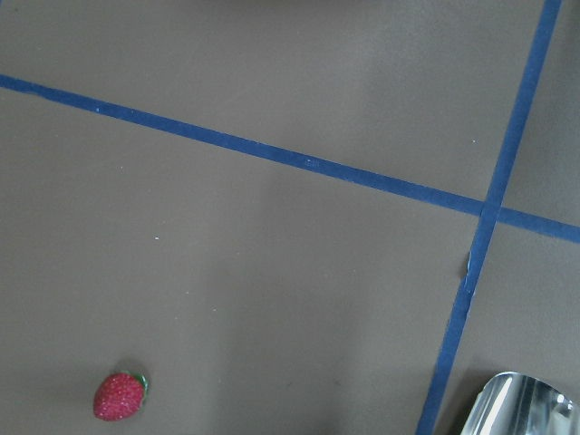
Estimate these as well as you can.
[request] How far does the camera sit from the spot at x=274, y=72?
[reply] ~0.294 m
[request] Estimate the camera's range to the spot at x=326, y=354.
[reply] ~0.283 m
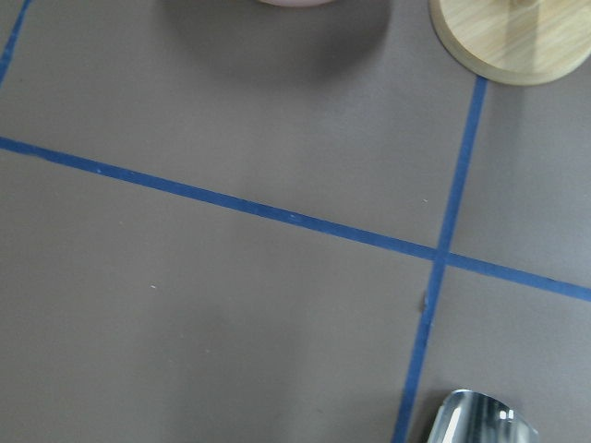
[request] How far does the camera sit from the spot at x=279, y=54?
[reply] ~0.367 m
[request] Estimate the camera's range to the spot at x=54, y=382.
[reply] ~0.328 m
